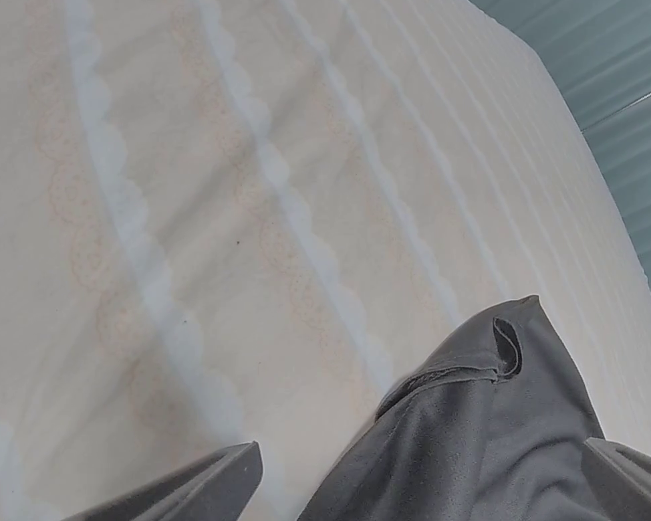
[INFO] the point at <135, 110> observed depth: 15.0 centimeters
[INFO] farther item, the point at <184, 414> vs the point at <271, 273>: The point at <271, 273>
[INFO] farther target (the point at <576, 334>, the point at <590, 417>): The point at <576, 334>
[INFO] the point at <440, 281> range from camera: 21.8 centimeters
[INFO] depth of the point at <369, 156>: 22.5 centimeters
[INFO] d(the point at <184, 414>, the point at <369, 156>): 18.0 centimeters
